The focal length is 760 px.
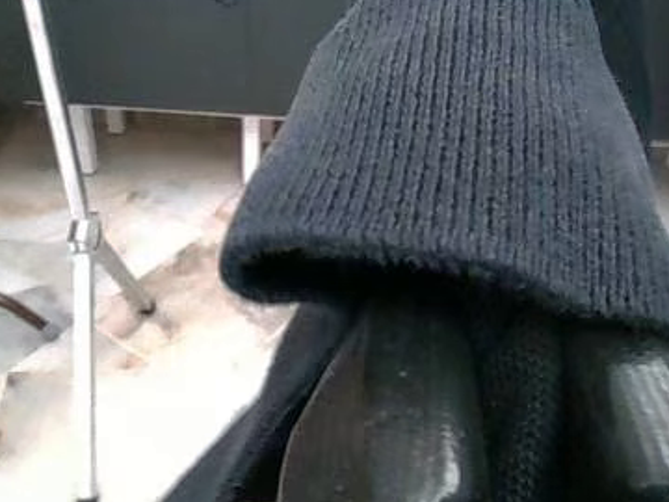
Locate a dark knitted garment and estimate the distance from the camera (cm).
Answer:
(467, 147), 7.3 cm

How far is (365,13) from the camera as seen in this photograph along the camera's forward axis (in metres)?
0.10

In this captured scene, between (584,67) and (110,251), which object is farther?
(110,251)

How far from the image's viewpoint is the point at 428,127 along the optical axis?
75 mm

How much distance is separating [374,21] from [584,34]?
0.03 meters

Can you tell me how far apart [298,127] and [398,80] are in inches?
0.51

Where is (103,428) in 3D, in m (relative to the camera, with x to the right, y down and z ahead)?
(-0.335, 0.257, 1.098)

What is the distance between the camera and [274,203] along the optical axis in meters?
0.07

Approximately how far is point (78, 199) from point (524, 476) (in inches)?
38.54

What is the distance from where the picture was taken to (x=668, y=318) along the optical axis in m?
0.06

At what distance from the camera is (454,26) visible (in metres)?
0.09

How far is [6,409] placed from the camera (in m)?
1.12

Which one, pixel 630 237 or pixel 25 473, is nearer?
pixel 630 237

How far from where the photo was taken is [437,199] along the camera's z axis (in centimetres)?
6.9

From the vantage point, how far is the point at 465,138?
0.07m

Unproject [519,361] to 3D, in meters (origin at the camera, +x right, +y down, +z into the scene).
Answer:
(0.017, 0.010, 0.068)

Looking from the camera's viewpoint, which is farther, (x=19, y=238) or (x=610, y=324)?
(x=19, y=238)

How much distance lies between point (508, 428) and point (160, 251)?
144.1cm
